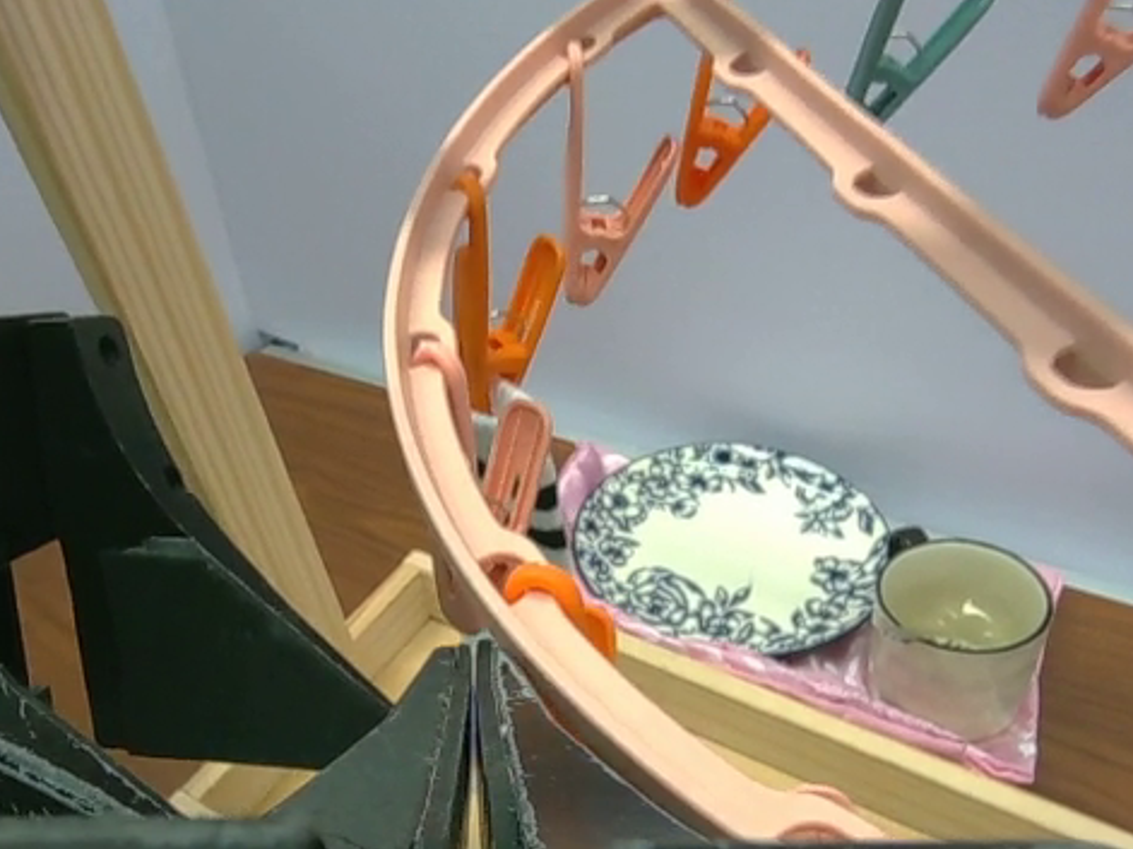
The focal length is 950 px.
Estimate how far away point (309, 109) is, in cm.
80.0
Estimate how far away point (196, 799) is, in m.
0.523
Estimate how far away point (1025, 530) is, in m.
0.664
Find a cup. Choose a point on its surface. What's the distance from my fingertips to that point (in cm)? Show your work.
Where the fingertips would meet: pixel (469, 660), depth: about 14.9 cm
Cup: pixel (965, 609), depth: about 54.9 cm
Forward = object depth - fingertip depth = 54.9 - 14.9 = 40.0 cm
Right of the fingertips: about 28.6 cm
Down from the fingertips: about 1.9 cm
Distance = sqrt(forward^2 + right^2 + down^2) = sqrt(40.0^2 + 28.6^2 + 1.9^2) = 49.2 cm
